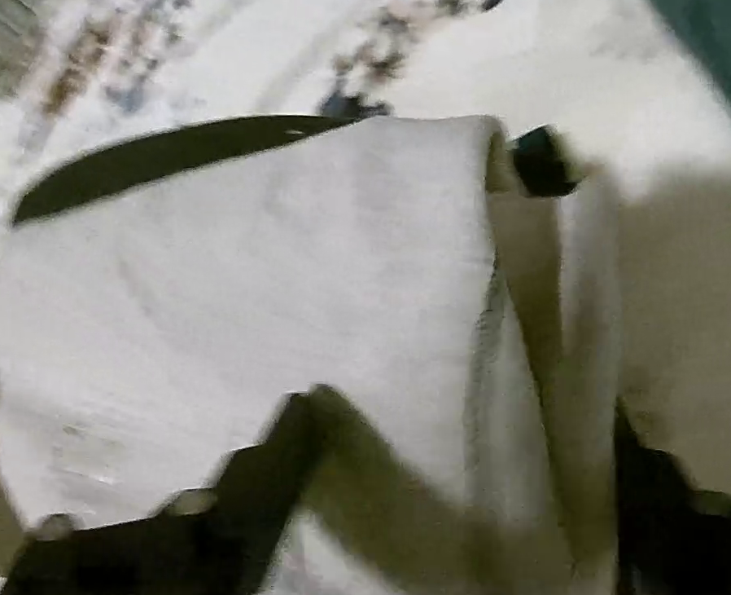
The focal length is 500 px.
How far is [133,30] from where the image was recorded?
0.398 meters

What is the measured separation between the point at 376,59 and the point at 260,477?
23.8 cm

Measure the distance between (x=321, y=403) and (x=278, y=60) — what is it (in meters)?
0.256

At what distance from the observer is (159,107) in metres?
0.333

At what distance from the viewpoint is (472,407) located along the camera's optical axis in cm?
9.0

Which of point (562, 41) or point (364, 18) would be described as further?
point (364, 18)

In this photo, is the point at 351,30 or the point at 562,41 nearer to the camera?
the point at 562,41

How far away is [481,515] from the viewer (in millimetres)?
87

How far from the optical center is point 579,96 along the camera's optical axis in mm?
215

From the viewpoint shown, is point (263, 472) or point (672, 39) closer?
point (263, 472)

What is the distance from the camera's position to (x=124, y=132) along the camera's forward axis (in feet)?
1.130

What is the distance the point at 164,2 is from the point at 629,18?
399 mm

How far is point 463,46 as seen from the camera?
239 millimetres

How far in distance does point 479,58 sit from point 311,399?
20.4 centimetres

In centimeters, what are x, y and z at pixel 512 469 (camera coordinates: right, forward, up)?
(2.6, 8.7, -3.3)

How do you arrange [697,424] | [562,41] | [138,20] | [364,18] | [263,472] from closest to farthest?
[263,472] → [697,424] → [562,41] → [364,18] → [138,20]

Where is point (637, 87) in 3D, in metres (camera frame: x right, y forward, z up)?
(0.131, 0.205, 0.103)

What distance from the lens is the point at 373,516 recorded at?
0.319 ft

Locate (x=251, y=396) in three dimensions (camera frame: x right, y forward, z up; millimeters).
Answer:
(-28, 117, -24)

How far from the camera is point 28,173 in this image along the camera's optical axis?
1.353 feet

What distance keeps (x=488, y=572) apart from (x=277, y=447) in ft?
0.158

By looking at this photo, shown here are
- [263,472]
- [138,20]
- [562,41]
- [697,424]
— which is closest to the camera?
[263,472]

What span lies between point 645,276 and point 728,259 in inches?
1.63
